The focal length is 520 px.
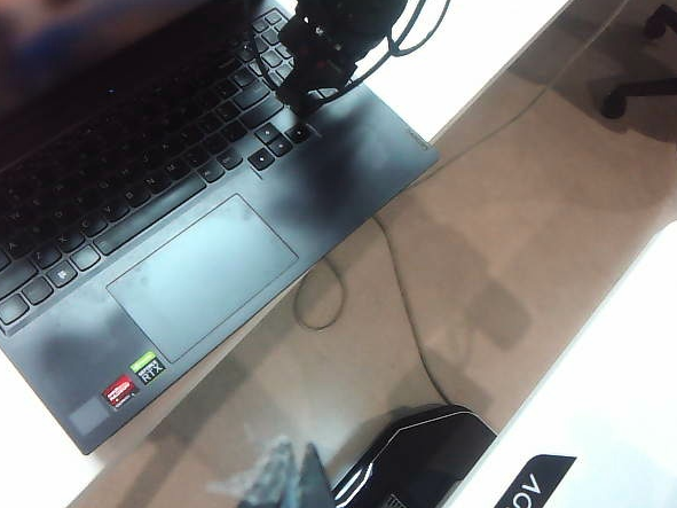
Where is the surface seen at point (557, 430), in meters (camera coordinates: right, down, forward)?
(0.172, 0.139, 0.408)

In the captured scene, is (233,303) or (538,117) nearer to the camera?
(233,303)

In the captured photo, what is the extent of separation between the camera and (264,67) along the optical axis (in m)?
0.468

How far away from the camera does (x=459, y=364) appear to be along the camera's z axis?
120.3cm

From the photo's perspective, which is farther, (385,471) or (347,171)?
(385,471)

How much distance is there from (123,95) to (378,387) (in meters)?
0.880

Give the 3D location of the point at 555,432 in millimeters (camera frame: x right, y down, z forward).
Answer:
(170, 140, 407)

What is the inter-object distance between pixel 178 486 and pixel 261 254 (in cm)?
82.7

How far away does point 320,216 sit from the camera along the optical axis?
424 mm

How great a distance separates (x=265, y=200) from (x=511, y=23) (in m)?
0.342

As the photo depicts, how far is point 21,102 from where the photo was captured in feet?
1.318

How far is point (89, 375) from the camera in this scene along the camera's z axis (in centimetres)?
35.9

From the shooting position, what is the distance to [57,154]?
41.7 centimetres

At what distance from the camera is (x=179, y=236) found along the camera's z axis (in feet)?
1.321

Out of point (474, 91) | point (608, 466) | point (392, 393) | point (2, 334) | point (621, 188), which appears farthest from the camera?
point (621, 188)

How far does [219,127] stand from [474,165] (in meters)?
1.087

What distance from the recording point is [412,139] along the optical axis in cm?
46.1

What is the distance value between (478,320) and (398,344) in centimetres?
21.0

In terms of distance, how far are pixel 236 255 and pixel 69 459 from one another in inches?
7.02

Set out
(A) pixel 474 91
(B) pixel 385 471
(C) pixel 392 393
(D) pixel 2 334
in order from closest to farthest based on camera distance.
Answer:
(D) pixel 2 334 → (A) pixel 474 91 → (B) pixel 385 471 → (C) pixel 392 393

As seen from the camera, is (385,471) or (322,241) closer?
(322,241)

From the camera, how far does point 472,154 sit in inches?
56.20

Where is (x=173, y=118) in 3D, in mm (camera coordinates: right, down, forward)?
(-139, -114, 441)
